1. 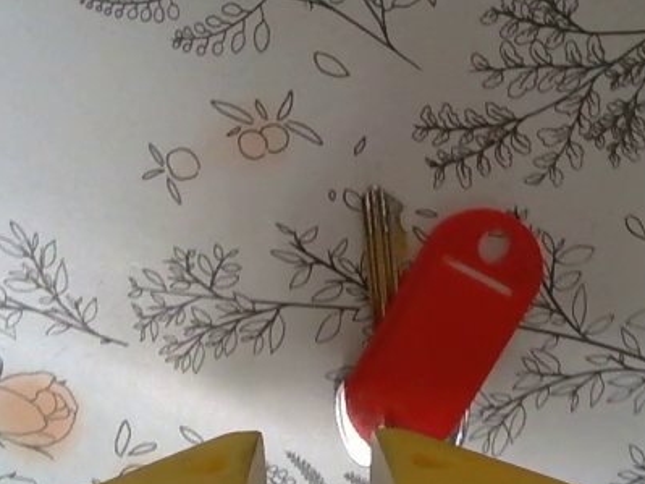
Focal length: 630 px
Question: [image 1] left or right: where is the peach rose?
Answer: left

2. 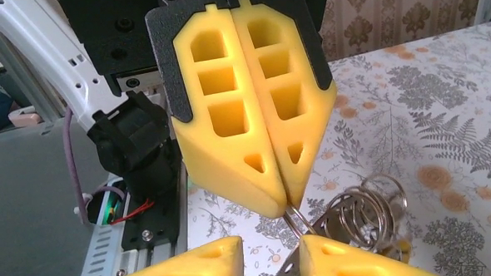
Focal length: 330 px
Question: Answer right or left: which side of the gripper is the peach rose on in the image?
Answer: right

